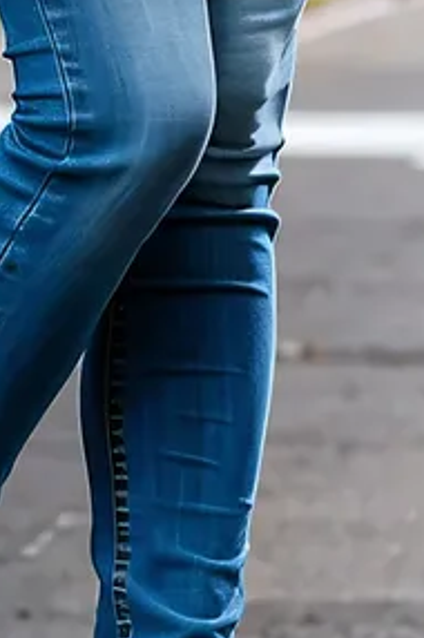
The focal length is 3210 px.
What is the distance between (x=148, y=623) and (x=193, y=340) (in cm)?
22

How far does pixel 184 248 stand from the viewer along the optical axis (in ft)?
7.93

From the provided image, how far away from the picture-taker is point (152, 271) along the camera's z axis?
7.94 feet

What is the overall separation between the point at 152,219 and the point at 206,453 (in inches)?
8.8

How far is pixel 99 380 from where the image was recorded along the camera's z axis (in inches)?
97.0

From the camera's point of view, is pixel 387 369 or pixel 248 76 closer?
pixel 248 76

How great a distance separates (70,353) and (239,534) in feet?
0.68

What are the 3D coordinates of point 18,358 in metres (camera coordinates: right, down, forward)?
(-0.14, 0.03, 2.33)

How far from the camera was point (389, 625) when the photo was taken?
3856 millimetres

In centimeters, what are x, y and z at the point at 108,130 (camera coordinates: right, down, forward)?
(-7, -13, 225)

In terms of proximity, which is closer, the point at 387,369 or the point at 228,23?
the point at 228,23

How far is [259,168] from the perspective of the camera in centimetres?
243

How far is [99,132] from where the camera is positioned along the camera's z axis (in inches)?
88.7

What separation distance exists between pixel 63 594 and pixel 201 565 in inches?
64.4

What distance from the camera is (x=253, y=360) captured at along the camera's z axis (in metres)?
2.46

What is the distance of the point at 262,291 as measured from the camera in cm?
247

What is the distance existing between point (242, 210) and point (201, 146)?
6.0 inches

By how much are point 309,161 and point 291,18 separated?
244 inches

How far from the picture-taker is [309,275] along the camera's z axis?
6.75 metres

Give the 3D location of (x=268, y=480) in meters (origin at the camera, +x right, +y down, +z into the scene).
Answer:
(0.08, 0.24, 4.79)
